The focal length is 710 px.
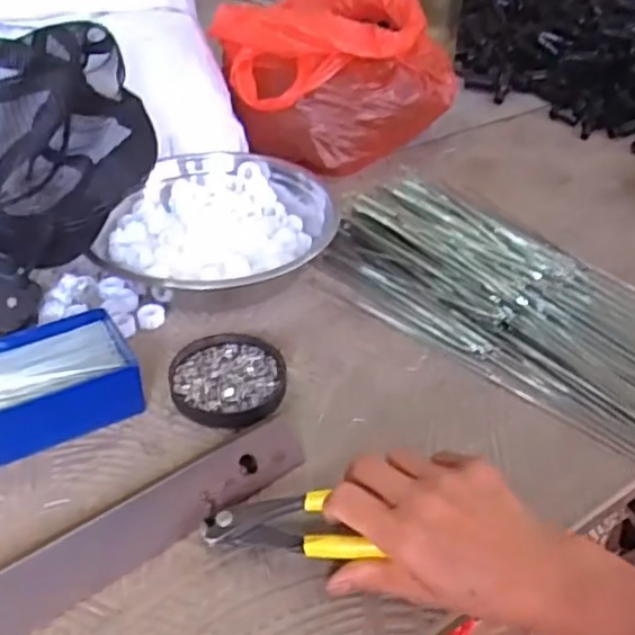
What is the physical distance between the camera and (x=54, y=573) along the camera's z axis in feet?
1.302

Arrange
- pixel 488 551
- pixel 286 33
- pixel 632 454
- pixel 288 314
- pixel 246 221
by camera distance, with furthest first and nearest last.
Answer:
pixel 286 33 → pixel 246 221 → pixel 288 314 → pixel 632 454 → pixel 488 551

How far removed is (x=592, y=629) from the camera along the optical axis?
0.342 metres

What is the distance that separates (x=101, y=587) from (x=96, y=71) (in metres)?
0.423

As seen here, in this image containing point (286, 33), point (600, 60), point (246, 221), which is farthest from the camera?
point (600, 60)

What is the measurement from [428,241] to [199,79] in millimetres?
303

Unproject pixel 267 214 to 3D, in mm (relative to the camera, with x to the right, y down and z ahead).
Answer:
(-49, -100, 689)

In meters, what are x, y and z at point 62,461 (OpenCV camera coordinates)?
(-0.171, 0.096, 0.475)

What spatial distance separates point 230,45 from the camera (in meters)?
0.818

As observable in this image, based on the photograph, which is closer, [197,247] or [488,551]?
[488,551]

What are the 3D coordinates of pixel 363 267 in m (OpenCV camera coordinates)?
(0.042, -0.046, 0.654)

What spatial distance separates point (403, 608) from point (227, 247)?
1.090 ft

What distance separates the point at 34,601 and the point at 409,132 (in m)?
0.652

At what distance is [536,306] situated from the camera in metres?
0.582

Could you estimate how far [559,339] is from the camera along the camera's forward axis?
0.568m

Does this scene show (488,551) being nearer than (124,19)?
Yes

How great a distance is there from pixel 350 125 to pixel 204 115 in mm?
163

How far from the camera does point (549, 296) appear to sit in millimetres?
588

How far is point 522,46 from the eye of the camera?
107.7 centimetres

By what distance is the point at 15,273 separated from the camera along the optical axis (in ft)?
1.822

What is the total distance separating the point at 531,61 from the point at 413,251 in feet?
1.872

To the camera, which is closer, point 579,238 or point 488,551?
point 488,551

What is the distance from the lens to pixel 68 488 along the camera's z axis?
0.457m
